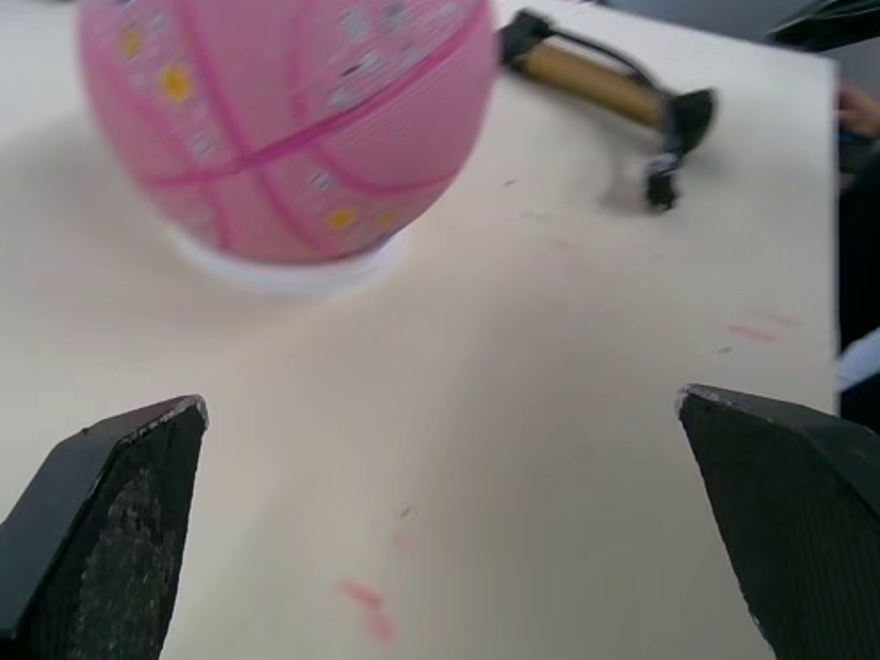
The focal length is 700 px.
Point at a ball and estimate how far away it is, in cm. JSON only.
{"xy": [290, 73], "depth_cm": 22.3}
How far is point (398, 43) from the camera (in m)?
0.227
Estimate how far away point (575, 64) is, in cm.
49.5
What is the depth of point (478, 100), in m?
0.267
